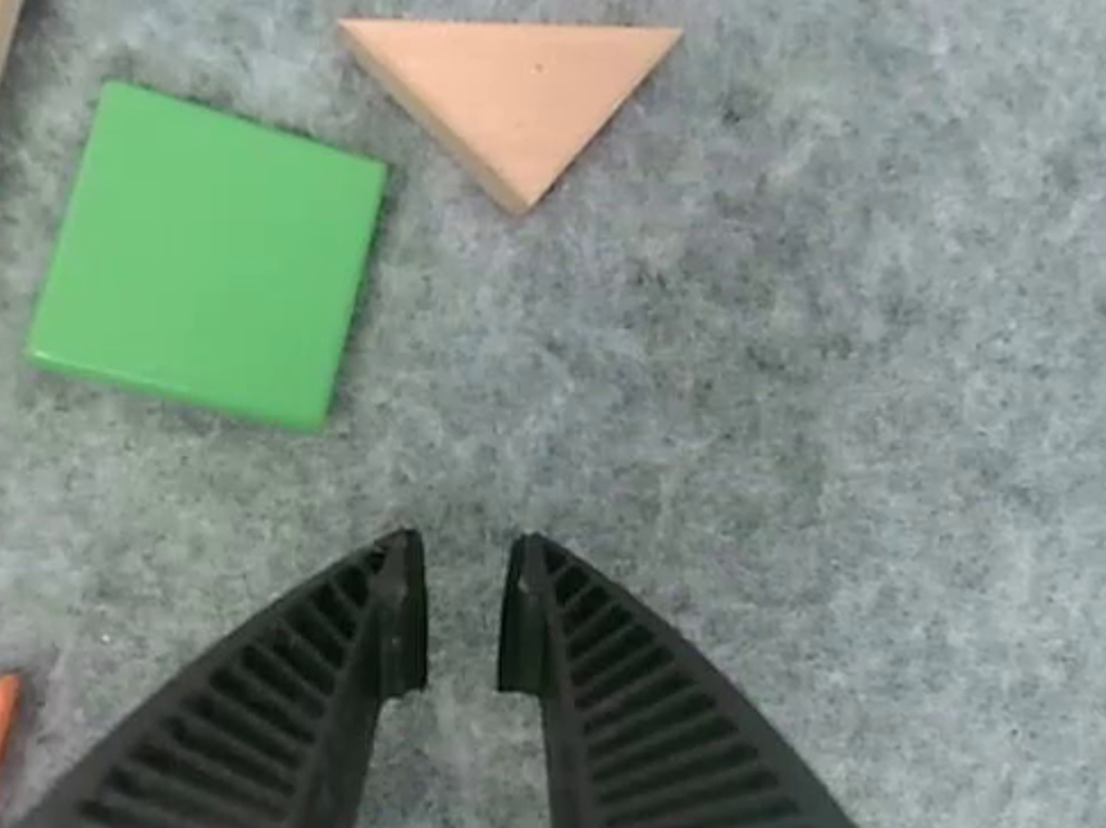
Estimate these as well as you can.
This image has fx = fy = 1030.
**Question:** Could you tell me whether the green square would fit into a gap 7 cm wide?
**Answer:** yes

